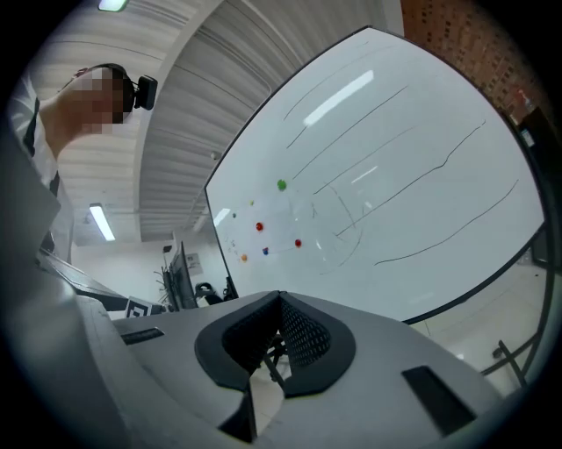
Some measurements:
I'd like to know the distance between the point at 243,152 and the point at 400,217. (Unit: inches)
I get 23.8in.

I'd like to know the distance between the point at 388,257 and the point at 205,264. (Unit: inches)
I get 150.9in.

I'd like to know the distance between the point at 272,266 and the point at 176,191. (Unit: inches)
I get 103.0in.

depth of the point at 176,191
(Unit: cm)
Close to 205.8cm.

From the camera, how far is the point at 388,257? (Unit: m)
About 0.252m.

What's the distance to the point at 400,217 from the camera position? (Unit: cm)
23.4cm from the camera.

